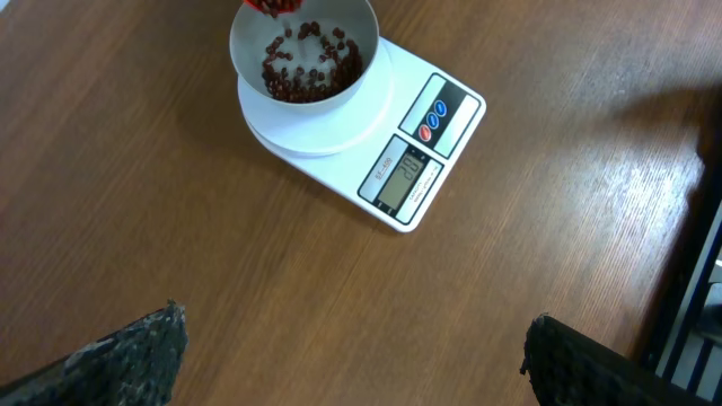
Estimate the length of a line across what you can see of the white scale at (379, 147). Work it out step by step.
Physical size ~ 15.2 cm
Edges: (312, 178), (394, 45)
Size in the image = sqrt((394 - 312)**2 + (178 - 45)**2) = 156 px
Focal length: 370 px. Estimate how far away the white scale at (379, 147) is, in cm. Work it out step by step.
Distance = focal length * physical size / size in the image = 370 * 15.2 / 156 = 36.1 cm
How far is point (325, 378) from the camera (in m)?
0.323
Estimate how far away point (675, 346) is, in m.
0.309
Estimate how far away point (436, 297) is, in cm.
33.3
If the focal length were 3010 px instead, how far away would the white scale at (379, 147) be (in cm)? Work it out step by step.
Distance = focal length * physical size / size in the image = 3010 * 15.2 / 156 = 293.3 cm
